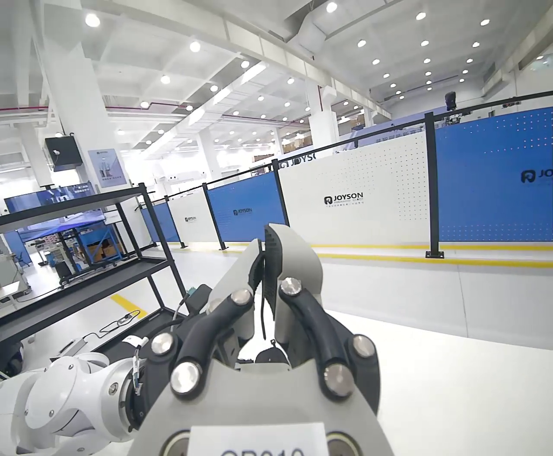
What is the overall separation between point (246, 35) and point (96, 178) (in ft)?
9.839

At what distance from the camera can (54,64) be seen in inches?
77.21

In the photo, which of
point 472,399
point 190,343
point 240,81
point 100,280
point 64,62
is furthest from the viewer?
point 240,81

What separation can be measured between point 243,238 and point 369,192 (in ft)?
5.073

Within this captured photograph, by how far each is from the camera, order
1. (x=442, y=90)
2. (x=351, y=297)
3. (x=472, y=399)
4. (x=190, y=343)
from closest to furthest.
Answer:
(x=190, y=343), (x=472, y=399), (x=351, y=297), (x=442, y=90)

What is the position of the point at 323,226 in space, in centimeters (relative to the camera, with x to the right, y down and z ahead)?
(56.3, -3.4, 219.4)

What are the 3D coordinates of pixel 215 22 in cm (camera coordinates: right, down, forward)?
(-73.4, -288.5, 266.5)

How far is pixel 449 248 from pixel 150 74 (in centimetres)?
480.5

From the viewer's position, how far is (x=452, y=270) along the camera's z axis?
1519mm

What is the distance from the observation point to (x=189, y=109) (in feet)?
15.583

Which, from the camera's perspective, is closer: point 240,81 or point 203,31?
point 203,31

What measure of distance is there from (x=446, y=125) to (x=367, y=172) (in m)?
0.665

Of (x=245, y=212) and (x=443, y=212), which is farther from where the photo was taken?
(x=245, y=212)

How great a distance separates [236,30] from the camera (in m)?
2.915

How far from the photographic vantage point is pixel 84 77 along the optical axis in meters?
2.186

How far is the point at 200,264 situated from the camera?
106.72 inches

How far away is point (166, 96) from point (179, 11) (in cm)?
191.7

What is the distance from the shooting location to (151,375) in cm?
6.4

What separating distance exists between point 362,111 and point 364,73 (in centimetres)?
98.9

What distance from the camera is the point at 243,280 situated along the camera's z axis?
0.322 ft

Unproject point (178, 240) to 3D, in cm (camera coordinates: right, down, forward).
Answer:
(-145.2, 16.8, 335.8)

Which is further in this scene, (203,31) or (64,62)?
(203,31)

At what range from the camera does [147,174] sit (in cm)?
484.8
